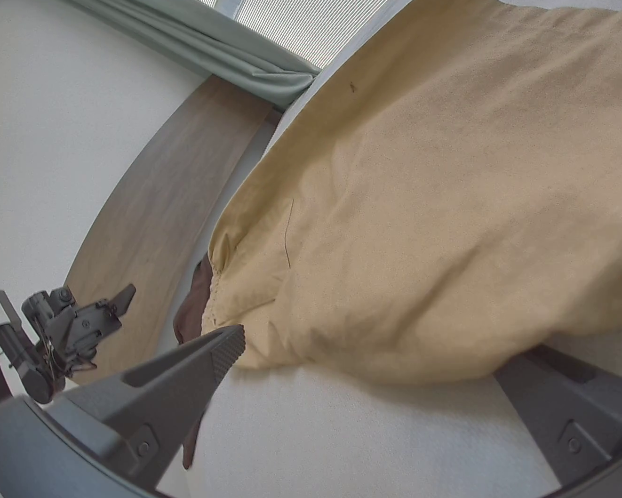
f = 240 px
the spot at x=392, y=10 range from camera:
441 millimetres
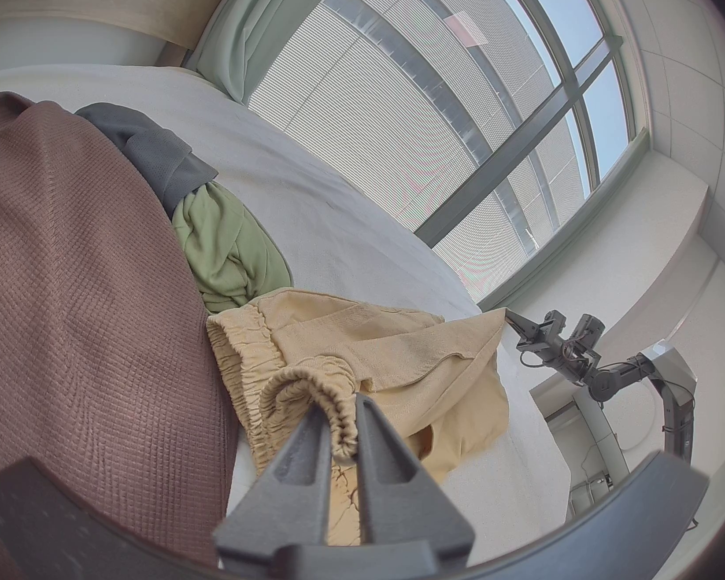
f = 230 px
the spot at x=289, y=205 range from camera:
332 millimetres
